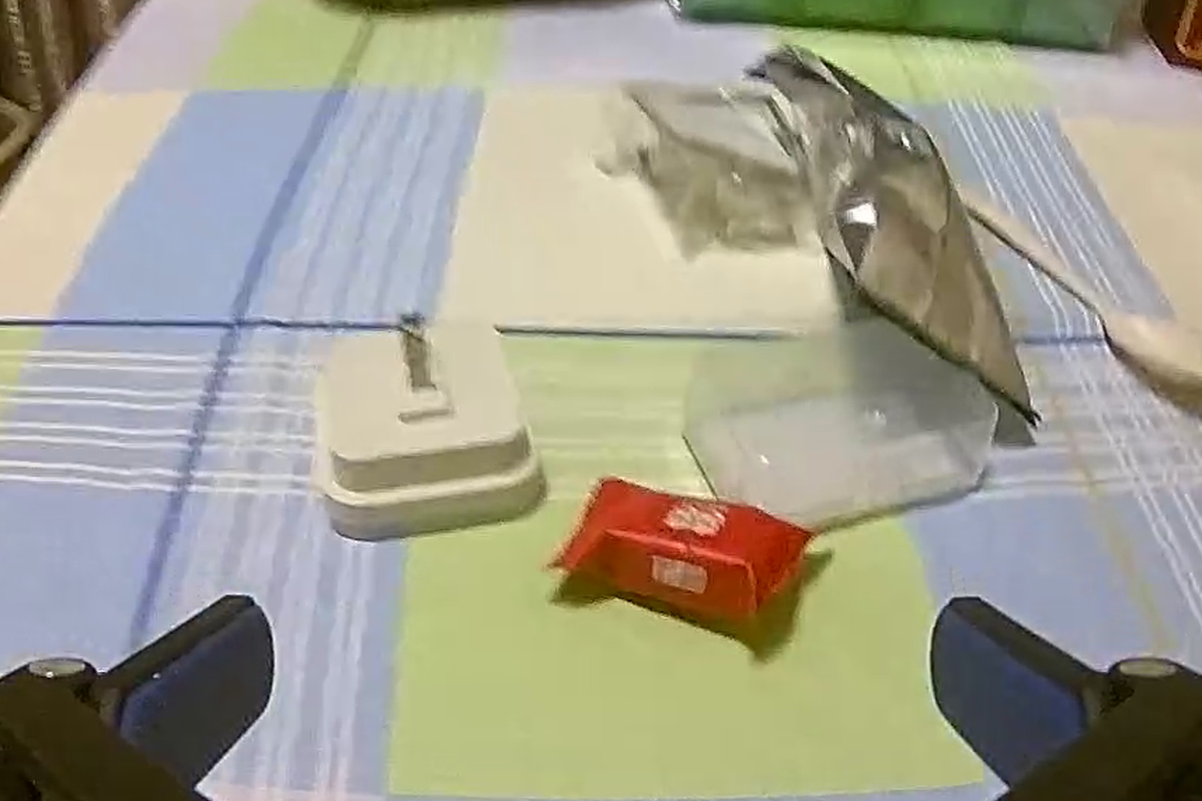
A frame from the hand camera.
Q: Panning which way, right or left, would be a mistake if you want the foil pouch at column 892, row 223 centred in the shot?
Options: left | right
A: left
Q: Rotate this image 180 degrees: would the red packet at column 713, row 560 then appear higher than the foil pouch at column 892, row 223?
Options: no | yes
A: yes
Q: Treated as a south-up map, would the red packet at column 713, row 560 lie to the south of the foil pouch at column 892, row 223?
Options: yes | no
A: no
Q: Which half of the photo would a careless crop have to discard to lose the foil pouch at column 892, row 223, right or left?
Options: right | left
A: right
